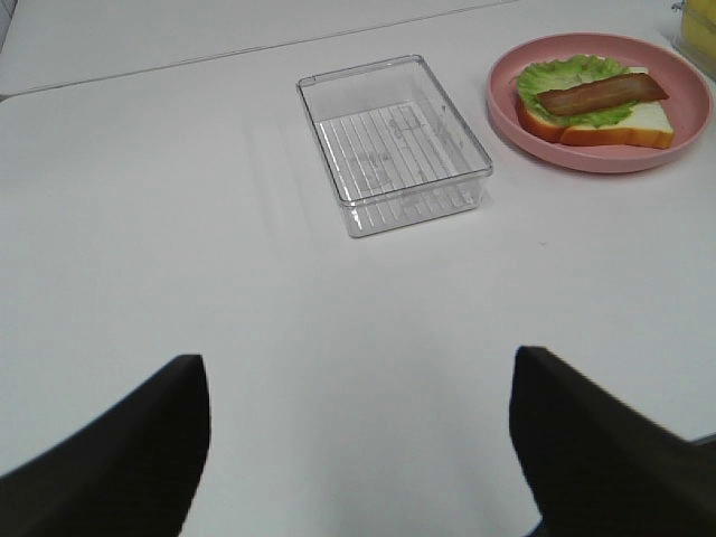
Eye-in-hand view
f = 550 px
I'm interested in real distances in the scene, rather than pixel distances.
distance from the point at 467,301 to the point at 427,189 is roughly 9.5 cm
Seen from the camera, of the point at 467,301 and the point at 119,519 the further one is the point at 467,301.
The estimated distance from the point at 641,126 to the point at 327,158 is 29.1 cm.
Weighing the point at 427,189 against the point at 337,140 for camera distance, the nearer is the point at 427,189.
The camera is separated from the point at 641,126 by 51.3 cm.
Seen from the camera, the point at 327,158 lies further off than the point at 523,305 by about 8.2 cm.
